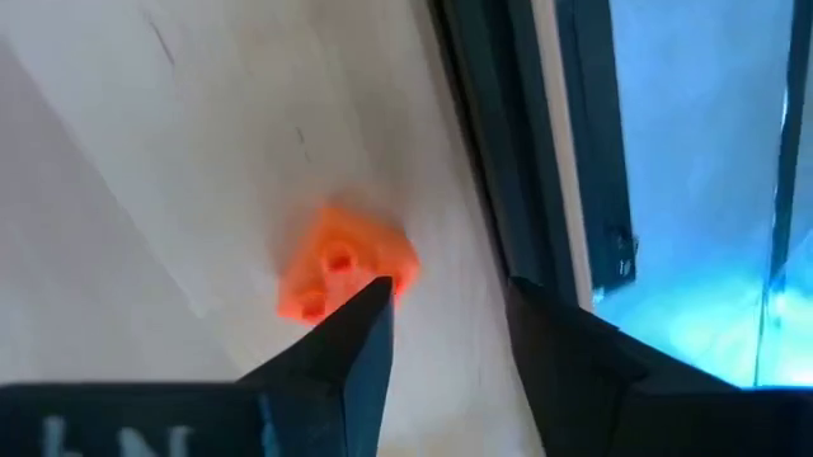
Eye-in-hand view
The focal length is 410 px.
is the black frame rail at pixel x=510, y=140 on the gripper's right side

yes

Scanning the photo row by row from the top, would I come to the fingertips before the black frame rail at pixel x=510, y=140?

no

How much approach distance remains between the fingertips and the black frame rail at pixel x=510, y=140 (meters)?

0.032 m

